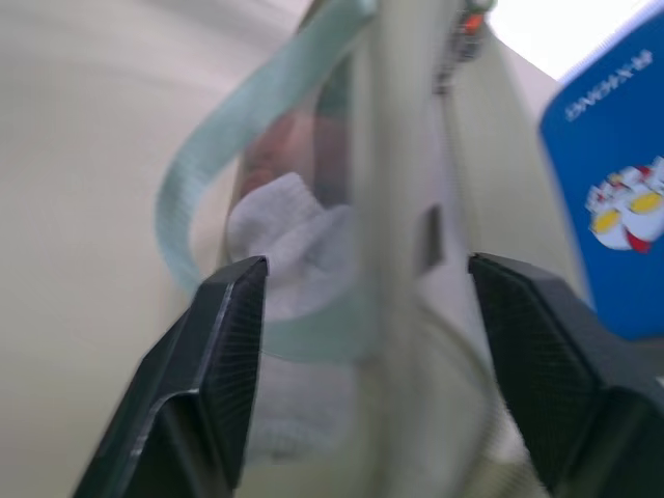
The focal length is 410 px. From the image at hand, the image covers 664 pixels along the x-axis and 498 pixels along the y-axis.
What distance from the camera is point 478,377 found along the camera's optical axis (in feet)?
0.30

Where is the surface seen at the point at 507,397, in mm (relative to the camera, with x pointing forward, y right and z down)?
(78, 35, 29)

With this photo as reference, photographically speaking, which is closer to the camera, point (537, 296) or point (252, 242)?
point (537, 296)

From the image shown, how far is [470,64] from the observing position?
0.420 ft

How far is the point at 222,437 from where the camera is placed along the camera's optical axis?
0.215 feet

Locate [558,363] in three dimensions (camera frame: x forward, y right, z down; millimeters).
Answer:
(64, 36, 18)

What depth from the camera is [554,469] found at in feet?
0.21

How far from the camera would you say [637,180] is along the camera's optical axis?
1.213ft

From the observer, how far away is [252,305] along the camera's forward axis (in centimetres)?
8.4

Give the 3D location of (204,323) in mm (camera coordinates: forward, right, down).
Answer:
(68, -20, 13)

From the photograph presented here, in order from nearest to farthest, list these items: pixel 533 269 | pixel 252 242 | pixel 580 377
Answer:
pixel 580 377
pixel 533 269
pixel 252 242

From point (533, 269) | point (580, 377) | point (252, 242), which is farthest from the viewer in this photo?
point (252, 242)

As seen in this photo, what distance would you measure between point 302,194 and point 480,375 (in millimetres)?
100

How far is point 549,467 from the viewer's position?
66 millimetres

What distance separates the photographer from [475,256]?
0.10 m

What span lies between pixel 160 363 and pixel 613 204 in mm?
440

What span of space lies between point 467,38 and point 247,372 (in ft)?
0.38

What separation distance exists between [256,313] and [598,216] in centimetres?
41.6

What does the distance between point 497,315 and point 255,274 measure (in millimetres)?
51

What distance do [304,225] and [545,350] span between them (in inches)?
4.27

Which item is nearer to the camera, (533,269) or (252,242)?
(533,269)

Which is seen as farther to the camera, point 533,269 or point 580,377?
point 533,269

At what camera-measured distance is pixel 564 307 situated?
0.07m
